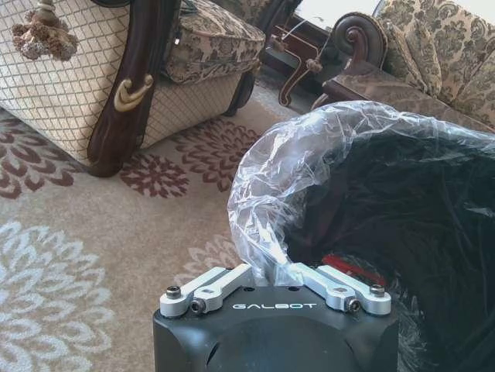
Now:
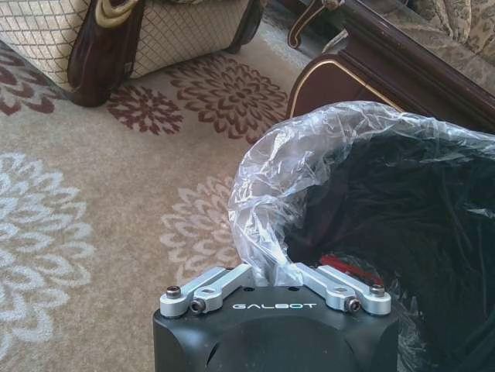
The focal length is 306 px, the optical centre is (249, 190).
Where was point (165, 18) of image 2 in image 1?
[171, 96]
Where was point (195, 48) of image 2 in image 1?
[196, 116]
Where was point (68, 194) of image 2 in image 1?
[88, 261]
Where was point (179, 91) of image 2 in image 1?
[184, 155]
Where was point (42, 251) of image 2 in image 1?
[65, 319]
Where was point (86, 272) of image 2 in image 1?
[106, 337]
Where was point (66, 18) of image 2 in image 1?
[90, 106]
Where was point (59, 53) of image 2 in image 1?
[81, 135]
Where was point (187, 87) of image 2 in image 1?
[191, 151]
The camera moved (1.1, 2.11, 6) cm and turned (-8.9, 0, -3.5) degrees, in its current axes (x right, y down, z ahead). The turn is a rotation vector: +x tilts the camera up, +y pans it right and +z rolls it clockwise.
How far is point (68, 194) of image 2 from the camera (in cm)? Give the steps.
Same point in image 1: (88, 261)
Lens distortion: small
Without the rotation = (88, 261) rotated by (8.9, 0, 3.5) degrees = (89, 203)
Shift in x = 89 - 68 = 21 px
Pixels from centre = 89 - 249 = -160 px
Depth = (focal length · move right - pixels from centre · move ahead) / shift = (306 · 1.1 - (-160) · 6) / 21 = (336.6 - (-960)) / 21 = 1296.6 / 21 = 61.7 cm
